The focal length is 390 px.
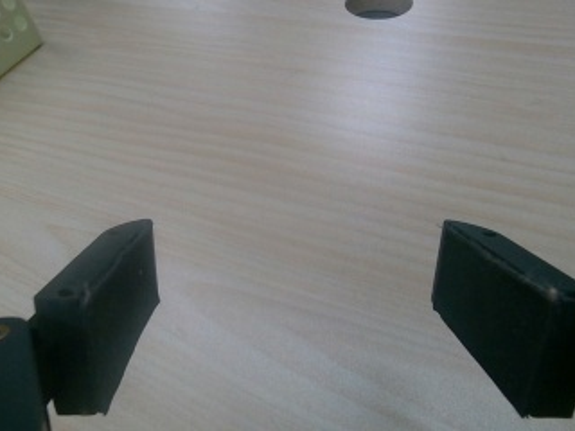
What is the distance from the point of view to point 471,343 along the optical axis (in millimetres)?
87

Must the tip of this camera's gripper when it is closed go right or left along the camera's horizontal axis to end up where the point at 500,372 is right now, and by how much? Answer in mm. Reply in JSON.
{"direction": "right", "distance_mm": 41}

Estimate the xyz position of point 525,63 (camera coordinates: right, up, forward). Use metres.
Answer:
(0.143, 0.092, 0.246)

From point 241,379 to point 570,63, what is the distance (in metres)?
0.257

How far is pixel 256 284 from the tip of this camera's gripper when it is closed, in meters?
0.060

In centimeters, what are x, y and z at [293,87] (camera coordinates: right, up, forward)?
(0.3, 8.1, 24.7)

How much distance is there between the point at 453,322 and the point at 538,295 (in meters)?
0.027

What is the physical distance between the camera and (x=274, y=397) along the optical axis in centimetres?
13.9

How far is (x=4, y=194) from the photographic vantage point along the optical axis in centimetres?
20.6

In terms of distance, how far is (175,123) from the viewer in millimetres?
233

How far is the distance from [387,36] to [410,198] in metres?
0.143

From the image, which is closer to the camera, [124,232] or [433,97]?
[124,232]

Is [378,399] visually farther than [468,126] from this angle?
No

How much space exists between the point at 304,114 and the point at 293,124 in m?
0.011

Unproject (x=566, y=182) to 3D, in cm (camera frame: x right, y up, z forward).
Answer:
(12.9, 1.5, 19.0)

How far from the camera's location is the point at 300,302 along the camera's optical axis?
16.0cm

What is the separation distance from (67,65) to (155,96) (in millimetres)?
91

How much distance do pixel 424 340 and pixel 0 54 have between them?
33.2 centimetres

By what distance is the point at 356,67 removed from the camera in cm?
25.4

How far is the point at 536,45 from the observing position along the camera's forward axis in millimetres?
256

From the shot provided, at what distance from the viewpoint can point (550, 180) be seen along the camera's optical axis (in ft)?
0.627

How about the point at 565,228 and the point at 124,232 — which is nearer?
the point at 124,232

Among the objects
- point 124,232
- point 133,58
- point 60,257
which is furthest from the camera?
point 133,58

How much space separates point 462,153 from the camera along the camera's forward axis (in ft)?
0.670

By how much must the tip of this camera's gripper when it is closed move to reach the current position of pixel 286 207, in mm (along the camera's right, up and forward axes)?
(-1, 11, 77)

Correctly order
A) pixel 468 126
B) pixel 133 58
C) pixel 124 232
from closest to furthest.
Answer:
pixel 124 232 < pixel 468 126 < pixel 133 58

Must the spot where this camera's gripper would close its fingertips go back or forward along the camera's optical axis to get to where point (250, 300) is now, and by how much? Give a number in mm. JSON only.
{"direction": "forward", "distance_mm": 49}
